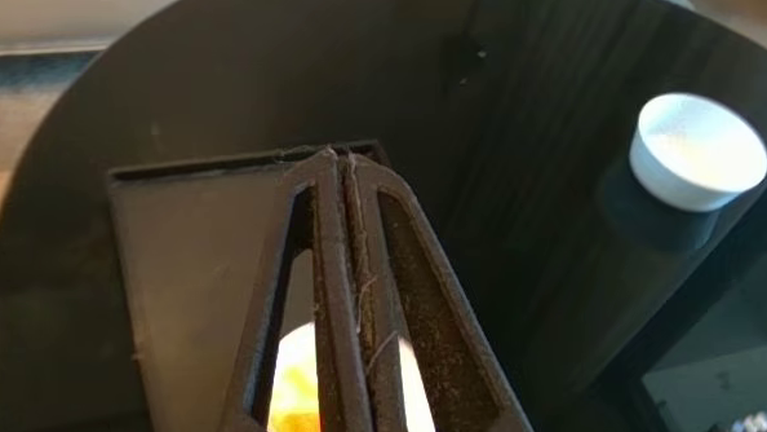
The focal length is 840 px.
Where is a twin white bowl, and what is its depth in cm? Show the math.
Position in the image: (695, 146)
Edge pixels: (635, 134), (763, 177)
Apparent span = √((763 - 635)² + (177 - 134)²) = 135 px
Physical span ≈ 12.5 cm
Distance = focal length · physical span / apparent span = 840 · 12.5 / 135 = 77.8 cm
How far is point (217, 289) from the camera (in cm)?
65.5
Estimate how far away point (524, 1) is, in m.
0.95
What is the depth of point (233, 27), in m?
0.86
